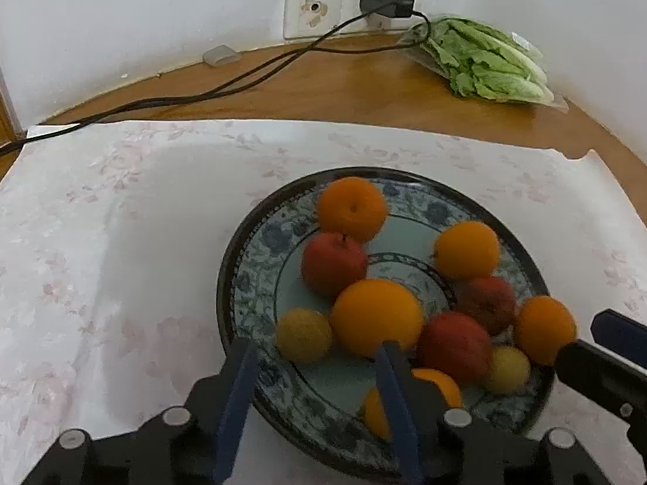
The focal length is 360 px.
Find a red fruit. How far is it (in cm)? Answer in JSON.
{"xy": [333, 259], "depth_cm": 15.5}
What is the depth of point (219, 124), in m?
0.270
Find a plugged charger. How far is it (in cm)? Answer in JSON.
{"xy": [385, 0], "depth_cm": 37.4}
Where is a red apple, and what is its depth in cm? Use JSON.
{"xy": [486, 299], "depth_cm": 15.0}
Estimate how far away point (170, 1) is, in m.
0.277
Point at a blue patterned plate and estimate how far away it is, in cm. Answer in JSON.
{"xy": [313, 404], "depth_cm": 13.7}
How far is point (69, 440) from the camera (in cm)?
6.2
